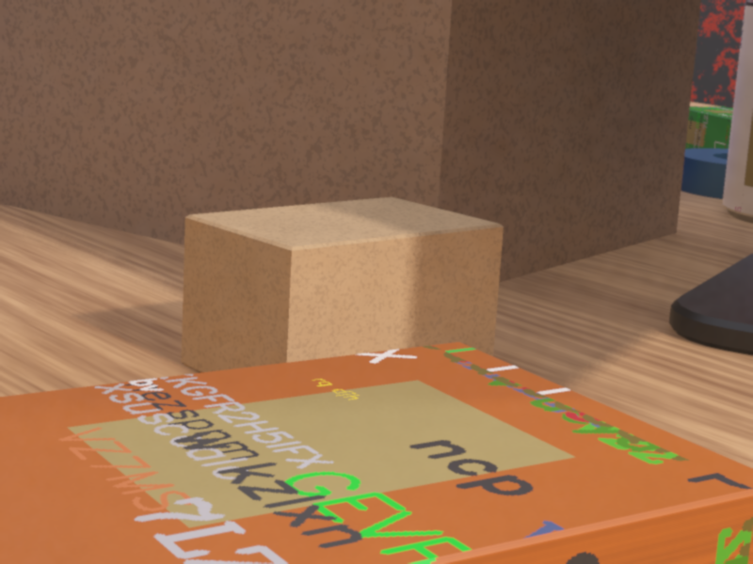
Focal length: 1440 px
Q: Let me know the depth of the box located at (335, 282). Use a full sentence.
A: Measured from the camera, the box located at (335, 282) is 38.1 cm away.
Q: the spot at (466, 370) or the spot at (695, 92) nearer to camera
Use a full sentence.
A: In the depth comparison of the spot at (466, 370) and the spot at (695, 92), the closer one is the spot at (466, 370).
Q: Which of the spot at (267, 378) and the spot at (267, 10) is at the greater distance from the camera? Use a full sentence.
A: Depth comparison of the spot at (267, 378) and the spot at (267, 10): the farther is the spot at (267, 10).
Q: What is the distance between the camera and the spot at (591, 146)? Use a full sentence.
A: The camera's distance to the spot at (591, 146) comes out to 58.3 cm.
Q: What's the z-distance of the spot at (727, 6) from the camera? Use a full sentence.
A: In camera coordinates, the spot at (727, 6) has a depth of 310.7 cm.
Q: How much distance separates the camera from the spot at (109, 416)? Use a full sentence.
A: The estimated depth of the spot at (109, 416) from the camera is 25.4 cm.
